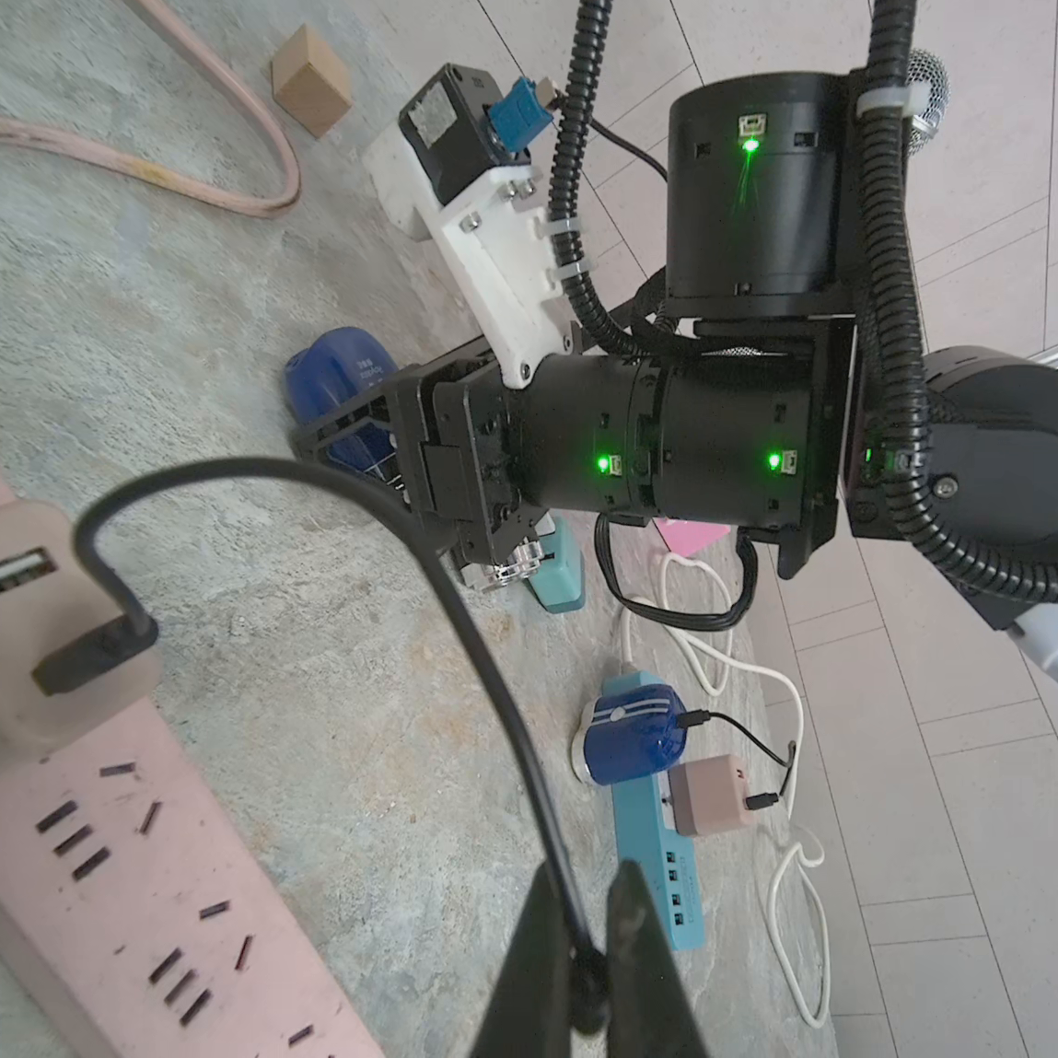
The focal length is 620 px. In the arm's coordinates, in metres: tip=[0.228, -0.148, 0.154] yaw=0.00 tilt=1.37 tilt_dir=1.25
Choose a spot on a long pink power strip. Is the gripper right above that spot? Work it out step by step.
Long pink power strip: at (96, 864)
Spot straight below the gripper: (119, 968)
Gap right in the image ≈ -0.015 m
Gap up in the image ≈ 0.019 m
Image right, in the arm's axes = (cos(yaw), sin(yaw)) = (cos(0.00), sin(0.00)) = (1.000, 0.000)
Image up, in the arm's axes = (-sin(yaw), cos(yaw)) = (0.000, 1.000)
Move = gap right · image right + gap up · image up = -0.015 · (1.000, 0.000) + 0.019 · (0.000, 1.000) = (-0.015, 0.019) m
Goal = tip + move = (0.228, -0.148) + (-0.015, 0.019) = (0.213, -0.129) m
Length of the move = √((-0.015)² + 0.019²) = 0.024 m
Lined up (within 0.02 m)? 0.024 ≥ 0.02, so no
